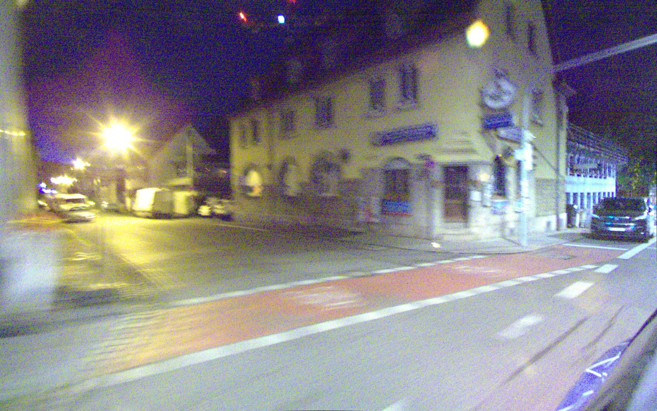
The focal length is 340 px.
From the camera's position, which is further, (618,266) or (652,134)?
(652,134)

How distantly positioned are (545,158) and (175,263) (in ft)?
56.0

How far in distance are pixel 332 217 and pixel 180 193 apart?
88.2 ft

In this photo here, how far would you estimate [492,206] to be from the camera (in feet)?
41.4

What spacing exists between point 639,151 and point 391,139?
73670 millimetres

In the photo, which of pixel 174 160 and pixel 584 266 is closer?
pixel 584 266

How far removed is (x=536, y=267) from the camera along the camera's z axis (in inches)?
306

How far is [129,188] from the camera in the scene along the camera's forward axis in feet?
177

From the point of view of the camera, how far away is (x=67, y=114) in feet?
26.3

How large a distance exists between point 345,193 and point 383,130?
342 centimetres

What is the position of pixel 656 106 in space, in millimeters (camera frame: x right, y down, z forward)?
(60736, -16728, 62078)

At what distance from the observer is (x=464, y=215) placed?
12593mm

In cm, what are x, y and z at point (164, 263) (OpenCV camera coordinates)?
(-400, 149, 851)

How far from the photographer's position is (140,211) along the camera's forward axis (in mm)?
31319

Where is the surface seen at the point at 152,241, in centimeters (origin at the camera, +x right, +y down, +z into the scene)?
(-658, 146, 1300)

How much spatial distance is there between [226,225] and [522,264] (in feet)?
54.3

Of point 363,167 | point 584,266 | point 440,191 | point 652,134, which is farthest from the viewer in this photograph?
point 652,134

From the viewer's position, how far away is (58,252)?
10.5 metres

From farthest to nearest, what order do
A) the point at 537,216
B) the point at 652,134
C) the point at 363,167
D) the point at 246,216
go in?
the point at 652,134 > the point at 246,216 > the point at 537,216 > the point at 363,167

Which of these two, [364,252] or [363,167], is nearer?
[364,252]

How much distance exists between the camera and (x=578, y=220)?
20887mm

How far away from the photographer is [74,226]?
23.0 metres

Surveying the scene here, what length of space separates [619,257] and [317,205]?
11.7 m
